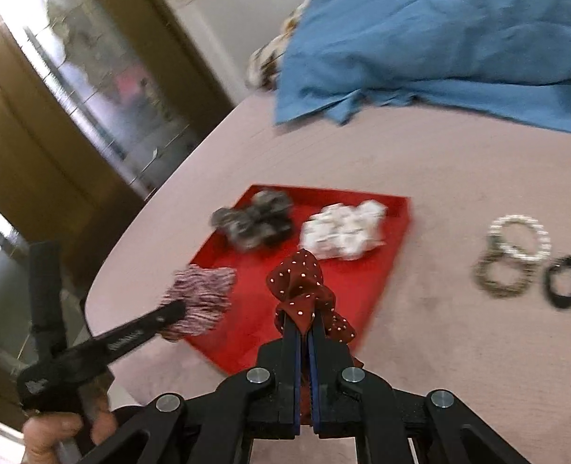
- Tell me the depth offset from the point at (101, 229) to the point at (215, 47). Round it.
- 15 cm.
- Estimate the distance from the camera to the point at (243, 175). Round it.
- 53 cm.
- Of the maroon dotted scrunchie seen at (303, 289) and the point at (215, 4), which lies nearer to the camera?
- The maroon dotted scrunchie seen at (303, 289).
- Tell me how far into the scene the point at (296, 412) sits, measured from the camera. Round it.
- 6 cm.
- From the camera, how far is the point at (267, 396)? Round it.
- 7 cm.
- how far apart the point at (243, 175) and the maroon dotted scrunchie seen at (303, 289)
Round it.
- 43 cm.
